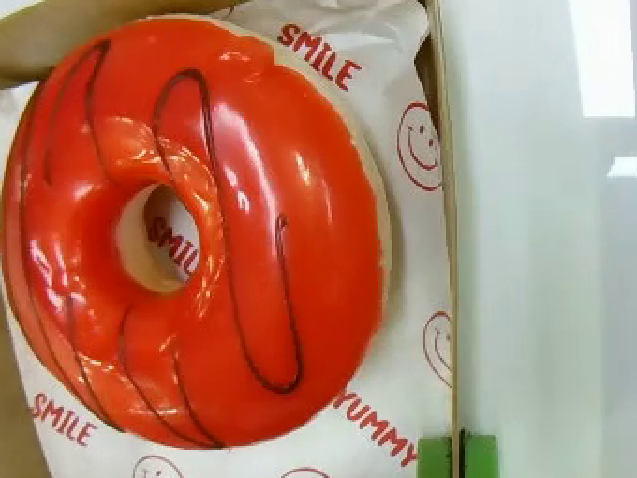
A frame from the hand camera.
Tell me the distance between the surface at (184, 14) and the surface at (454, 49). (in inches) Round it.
approx 2 inches
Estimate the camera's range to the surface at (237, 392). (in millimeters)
128 millimeters.
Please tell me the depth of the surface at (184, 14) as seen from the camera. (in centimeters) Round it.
Its depth is about 13 centimeters.
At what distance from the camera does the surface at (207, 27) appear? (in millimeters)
Looks like 124 millimeters.
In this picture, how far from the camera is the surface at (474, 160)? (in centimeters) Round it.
Estimated at 14 centimeters.
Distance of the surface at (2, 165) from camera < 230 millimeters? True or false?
true
